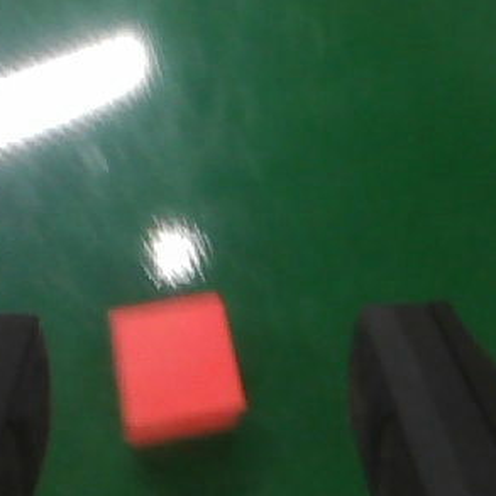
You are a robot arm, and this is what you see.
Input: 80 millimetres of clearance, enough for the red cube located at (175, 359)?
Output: Yes.
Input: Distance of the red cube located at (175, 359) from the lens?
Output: 260 millimetres.
